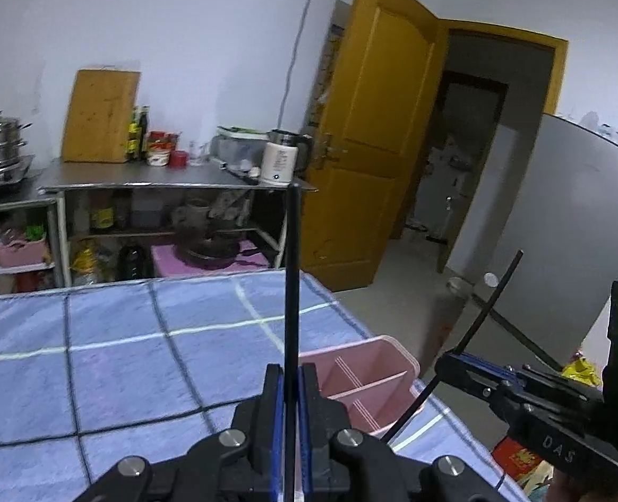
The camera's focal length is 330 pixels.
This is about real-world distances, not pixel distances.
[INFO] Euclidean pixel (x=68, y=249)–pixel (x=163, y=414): 123 centimetres
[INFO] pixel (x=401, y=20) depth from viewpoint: 140 centimetres
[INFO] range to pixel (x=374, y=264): 224 centimetres
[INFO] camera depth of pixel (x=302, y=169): 146 centimetres
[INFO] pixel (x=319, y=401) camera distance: 9 centimetres
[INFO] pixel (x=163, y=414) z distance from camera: 33 centimetres
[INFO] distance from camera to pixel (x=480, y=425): 111 centimetres
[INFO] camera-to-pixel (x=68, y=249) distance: 116 centimetres
